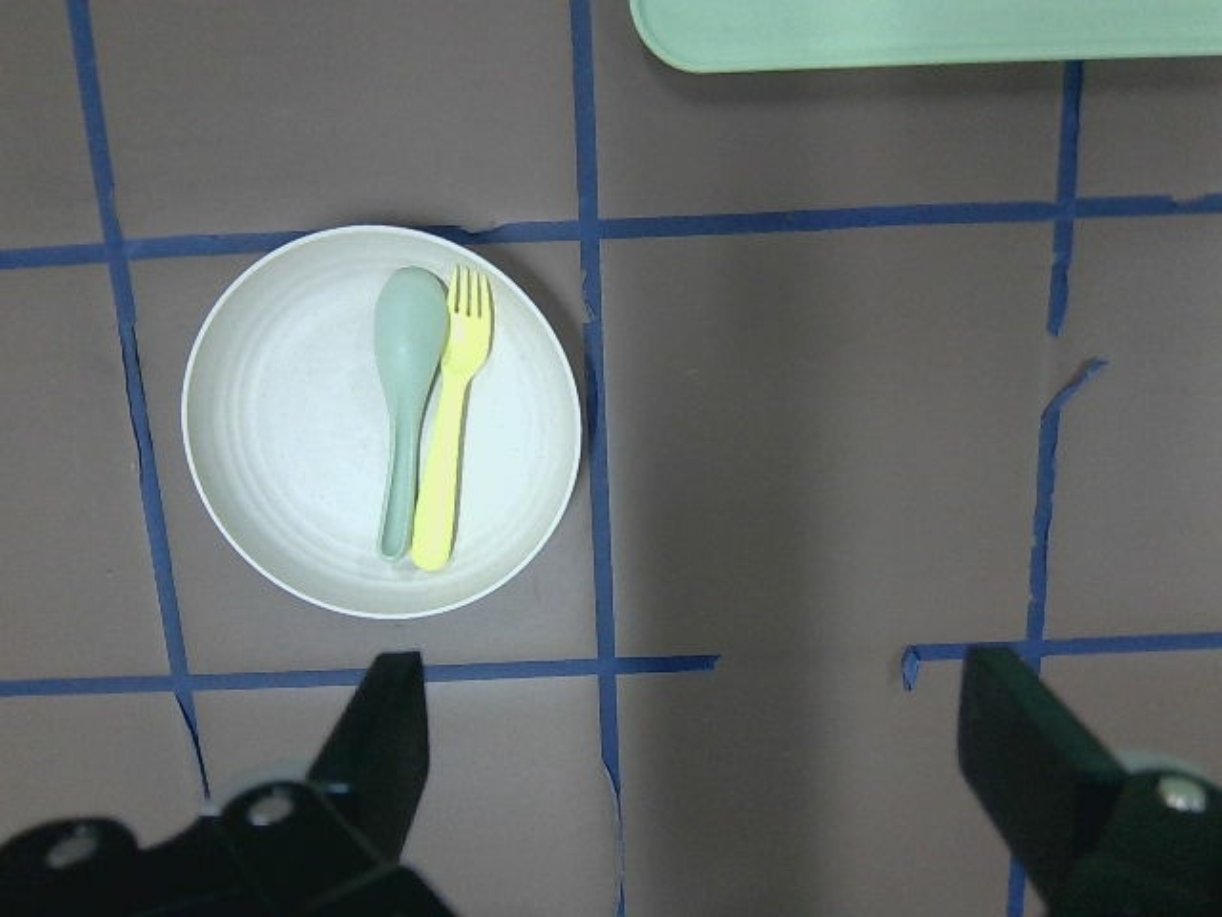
If this photo were cut into a left photo and a right photo, which one, left or right, would the spoon located at (409, 314) mostly be missing from?
=> Right.
If the photo were rotated a quarter turn clockwise, would the spoon located at (409, 314) end up nearer the bottom or top?
=> Top.
